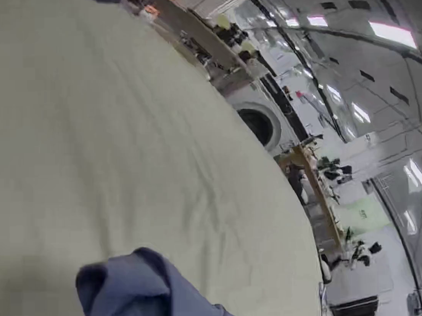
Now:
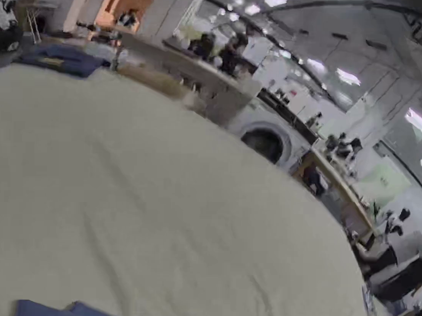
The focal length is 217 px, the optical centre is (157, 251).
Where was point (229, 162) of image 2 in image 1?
[211, 103]
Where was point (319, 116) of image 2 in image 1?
[319, 137]
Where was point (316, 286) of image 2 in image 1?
[272, 234]
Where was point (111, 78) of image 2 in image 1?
[130, 15]
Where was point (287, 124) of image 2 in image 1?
[282, 114]
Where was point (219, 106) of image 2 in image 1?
[223, 81]
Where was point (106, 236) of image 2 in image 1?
[69, 68]
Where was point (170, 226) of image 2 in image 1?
[130, 91]
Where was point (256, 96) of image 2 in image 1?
[259, 79]
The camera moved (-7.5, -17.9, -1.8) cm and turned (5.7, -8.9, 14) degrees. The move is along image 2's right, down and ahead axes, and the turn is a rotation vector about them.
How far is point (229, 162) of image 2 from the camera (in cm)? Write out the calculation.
Same point in image 1: (211, 103)
Lens distortion: too large to triangulate
Depth by eye ≈ 62.7 cm
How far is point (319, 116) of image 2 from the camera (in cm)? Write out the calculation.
Same point in image 1: (319, 137)
Lens distortion: too large to triangulate
Depth by eye ≈ 435.1 cm
